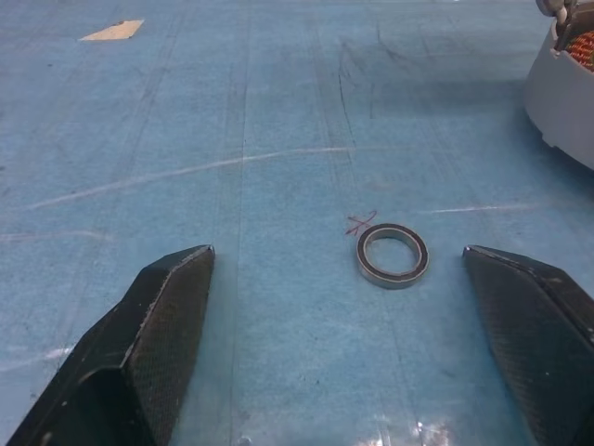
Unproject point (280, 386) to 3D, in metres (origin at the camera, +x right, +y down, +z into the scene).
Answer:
(-0.004, 0.037, 0.083)

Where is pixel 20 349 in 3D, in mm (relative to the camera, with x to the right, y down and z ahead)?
(-70, 31, 89)

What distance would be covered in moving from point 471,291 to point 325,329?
0.042 meters

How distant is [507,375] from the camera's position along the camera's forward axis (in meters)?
0.080

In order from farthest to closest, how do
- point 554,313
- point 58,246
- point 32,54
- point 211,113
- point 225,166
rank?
point 32,54 > point 211,113 > point 225,166 > point 58,246 > point 554,313

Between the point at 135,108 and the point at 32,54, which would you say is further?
the point at 32,54

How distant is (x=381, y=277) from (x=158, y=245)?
67mm

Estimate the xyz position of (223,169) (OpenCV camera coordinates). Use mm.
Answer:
(-27, -21, 131)

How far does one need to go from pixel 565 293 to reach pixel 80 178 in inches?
5.79

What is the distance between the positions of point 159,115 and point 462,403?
0.495 ft

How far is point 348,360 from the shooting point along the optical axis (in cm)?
8.7

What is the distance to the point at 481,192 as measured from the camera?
0.120m

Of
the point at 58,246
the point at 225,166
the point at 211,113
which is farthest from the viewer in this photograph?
the point at 211,113

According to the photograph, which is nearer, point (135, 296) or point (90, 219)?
point (135, 296)

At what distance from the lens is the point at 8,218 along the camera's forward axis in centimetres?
11.8

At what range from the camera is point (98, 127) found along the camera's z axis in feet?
0.494

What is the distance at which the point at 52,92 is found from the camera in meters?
0.171

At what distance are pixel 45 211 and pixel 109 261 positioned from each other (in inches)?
1.41

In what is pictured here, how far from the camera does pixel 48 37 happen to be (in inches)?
8.41

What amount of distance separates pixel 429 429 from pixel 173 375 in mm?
55

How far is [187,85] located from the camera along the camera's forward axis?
0.171 metres

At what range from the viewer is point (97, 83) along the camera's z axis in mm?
176

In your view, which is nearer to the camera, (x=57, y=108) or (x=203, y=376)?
(x=203, y=376)
